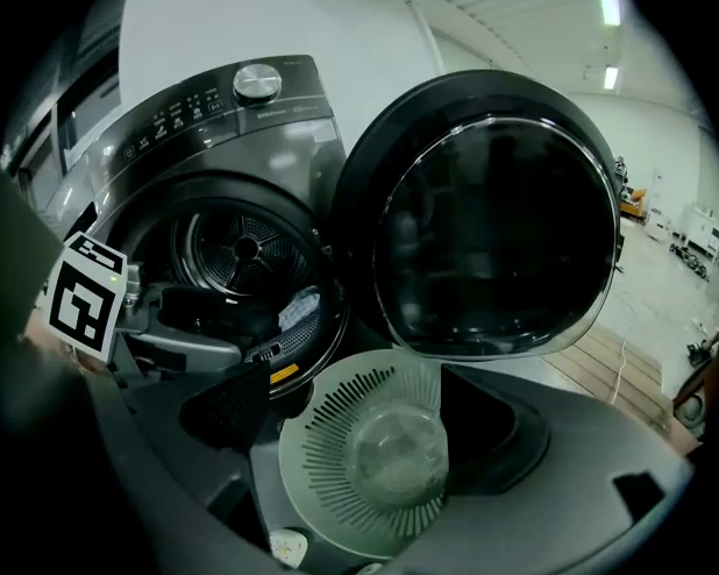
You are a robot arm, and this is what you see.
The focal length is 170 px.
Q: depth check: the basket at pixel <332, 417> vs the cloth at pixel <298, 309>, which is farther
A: The cloth.
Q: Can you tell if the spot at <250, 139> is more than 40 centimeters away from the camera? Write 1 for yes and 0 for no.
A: 0
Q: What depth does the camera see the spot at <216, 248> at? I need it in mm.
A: About 566 millimeters.
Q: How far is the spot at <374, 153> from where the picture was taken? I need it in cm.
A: About 15.6 centimeters.
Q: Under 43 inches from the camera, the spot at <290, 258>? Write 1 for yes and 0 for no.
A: 1
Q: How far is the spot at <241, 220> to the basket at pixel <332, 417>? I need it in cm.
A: About 71.9 centimeters.
